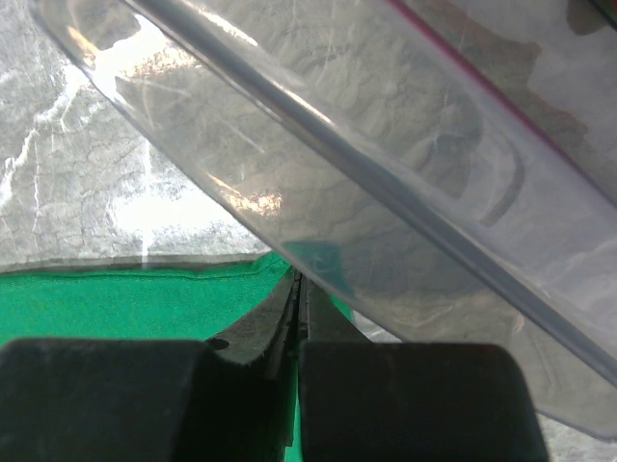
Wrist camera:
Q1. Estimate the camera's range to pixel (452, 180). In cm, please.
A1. 13.1 cm

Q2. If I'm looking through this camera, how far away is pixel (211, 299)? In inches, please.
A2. 6.4 in

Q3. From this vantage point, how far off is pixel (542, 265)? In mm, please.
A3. 142 mm

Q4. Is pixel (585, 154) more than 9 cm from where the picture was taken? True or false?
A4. true

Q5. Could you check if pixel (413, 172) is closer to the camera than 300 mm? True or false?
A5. true

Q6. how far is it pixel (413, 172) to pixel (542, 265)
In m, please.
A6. 0.062 m

